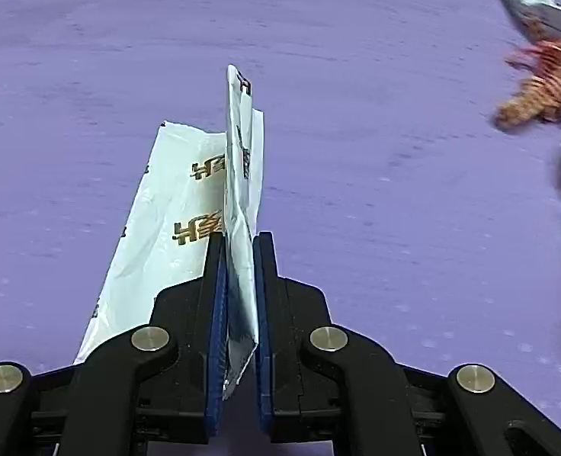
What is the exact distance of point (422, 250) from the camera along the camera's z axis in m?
0.175

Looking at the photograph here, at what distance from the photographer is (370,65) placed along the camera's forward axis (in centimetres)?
25.3

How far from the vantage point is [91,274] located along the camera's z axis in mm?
160

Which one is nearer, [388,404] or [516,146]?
[388,404]

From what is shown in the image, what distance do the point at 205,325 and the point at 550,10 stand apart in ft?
1.035

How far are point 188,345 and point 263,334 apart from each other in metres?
0.014

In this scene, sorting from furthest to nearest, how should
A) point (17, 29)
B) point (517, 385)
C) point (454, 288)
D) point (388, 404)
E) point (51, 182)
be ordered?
1. point (17, 29)
2. point (51, 182)
3. point (454, 288)
4. point (517, 385)
5. point (388, 404)

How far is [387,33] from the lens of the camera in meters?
0.278

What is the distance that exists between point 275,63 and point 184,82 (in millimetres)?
52

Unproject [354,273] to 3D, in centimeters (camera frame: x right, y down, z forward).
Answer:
(2.6, 1.7, 16.8)

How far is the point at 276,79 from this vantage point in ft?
0.785

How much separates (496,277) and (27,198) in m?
0.192

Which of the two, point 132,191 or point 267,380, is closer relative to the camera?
point 267,380

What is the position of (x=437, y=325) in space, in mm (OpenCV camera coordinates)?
(54, 35, 155)

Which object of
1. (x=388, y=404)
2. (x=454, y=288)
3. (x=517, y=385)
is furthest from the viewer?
(x=454, y=288)

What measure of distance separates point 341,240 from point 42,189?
0.125 metres

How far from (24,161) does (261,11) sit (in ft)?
0.606

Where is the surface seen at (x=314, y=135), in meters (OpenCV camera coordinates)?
(0.016, -0.042, 0.213)

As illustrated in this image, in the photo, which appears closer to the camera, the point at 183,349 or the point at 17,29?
the point at 183,349

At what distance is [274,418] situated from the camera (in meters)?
0.073

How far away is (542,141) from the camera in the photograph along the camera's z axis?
0.718 ft

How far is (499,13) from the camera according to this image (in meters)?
0.315

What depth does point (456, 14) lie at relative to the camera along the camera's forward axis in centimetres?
30.7
